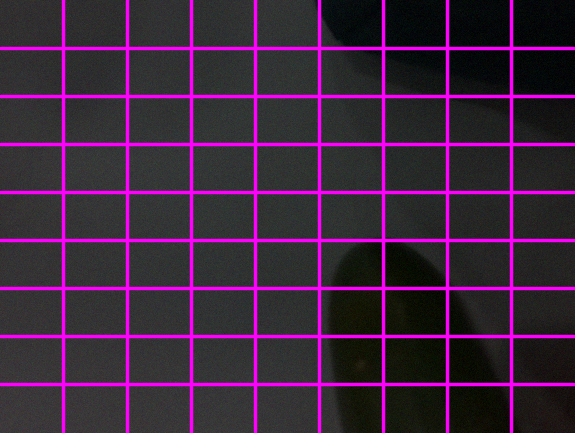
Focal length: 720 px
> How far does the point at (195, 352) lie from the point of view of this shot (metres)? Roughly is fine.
0.24m
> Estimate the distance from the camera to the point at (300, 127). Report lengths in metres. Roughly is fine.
0.26m
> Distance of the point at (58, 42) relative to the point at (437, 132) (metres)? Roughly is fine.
0.15m
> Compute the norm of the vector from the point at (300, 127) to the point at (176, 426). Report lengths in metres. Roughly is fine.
0.11m
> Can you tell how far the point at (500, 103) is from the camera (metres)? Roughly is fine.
0.26m
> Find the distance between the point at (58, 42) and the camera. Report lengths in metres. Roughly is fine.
0.28m
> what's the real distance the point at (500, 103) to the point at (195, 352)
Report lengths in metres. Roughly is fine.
0.14m
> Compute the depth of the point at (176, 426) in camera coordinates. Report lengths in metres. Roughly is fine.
0.24m
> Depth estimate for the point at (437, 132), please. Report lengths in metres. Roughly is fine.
0.26m
